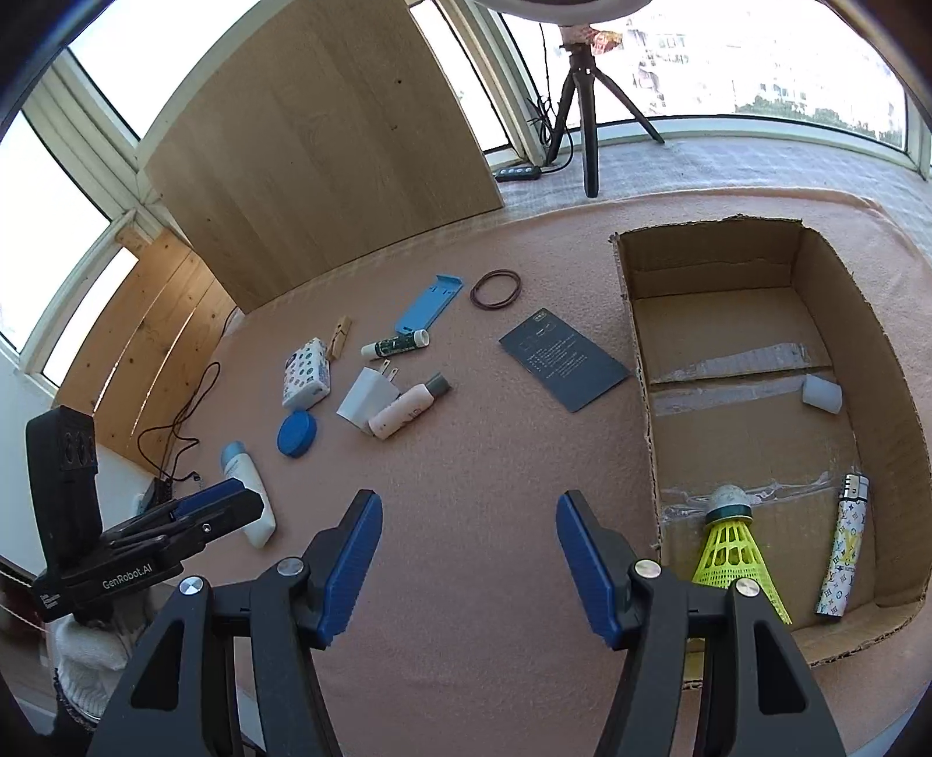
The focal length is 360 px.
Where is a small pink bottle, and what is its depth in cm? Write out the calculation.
Position in the image: (419, 398)
Edges: (373, 433), (445, 378)
Size in pixels = √((445 - 373)² + (433 - 378)²) = 91 px
Physical size ≈ 7.2 cm
Depth = focal length · physical size / size in pixels = 360 · 7.2 / 91 = 28.5 cm
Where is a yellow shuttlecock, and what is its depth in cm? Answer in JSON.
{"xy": [729, 555], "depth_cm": 12.1}
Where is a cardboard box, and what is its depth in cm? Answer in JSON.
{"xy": [735, 308], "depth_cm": 20.9}
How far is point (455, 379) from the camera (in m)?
0.295
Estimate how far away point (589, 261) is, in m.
0.299
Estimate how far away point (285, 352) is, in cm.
45.4
